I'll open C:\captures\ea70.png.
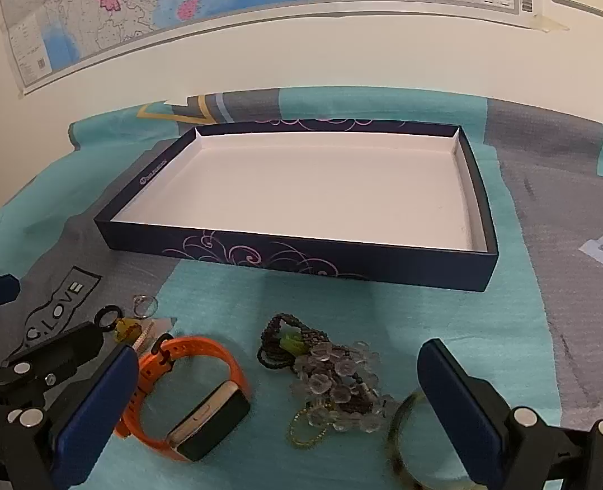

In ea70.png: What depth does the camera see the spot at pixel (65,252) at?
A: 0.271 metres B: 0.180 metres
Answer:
A: 0.271 metres
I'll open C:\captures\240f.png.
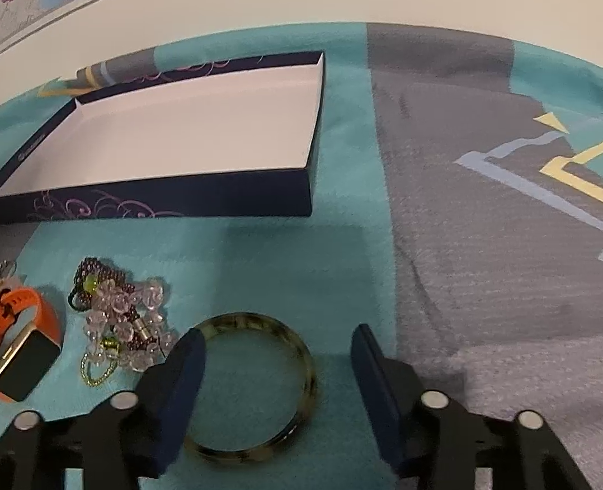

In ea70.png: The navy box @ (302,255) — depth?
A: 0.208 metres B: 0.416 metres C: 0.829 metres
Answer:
A: 0.208 metres
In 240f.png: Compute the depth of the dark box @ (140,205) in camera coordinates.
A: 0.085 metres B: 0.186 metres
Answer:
B: 0.186 metres
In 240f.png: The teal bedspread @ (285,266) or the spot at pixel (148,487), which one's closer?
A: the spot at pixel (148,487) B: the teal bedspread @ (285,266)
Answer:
A: the spot at pixel (148,487)
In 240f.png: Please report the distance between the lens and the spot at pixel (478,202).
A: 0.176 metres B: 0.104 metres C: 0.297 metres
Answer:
A: 0.176 metres
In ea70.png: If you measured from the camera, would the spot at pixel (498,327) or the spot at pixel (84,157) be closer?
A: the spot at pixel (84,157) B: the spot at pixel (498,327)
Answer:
B: the spot at pixel (498,327)
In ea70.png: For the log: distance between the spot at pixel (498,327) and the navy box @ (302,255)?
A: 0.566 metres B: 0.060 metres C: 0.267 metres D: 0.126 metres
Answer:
D: 0.126 metres
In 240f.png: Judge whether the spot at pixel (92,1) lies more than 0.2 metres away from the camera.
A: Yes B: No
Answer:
A: Yes
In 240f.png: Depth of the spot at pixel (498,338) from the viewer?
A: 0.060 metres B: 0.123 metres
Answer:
B: 0.123 metres
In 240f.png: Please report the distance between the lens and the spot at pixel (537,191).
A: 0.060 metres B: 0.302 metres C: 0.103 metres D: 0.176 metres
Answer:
D: 0.176 metres
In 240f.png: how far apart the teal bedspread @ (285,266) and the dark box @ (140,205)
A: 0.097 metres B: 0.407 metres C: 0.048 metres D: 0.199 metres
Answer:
A: 0.097 metres
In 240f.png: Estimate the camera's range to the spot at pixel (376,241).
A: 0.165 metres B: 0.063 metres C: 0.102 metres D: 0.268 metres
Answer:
A: 0.165 metres
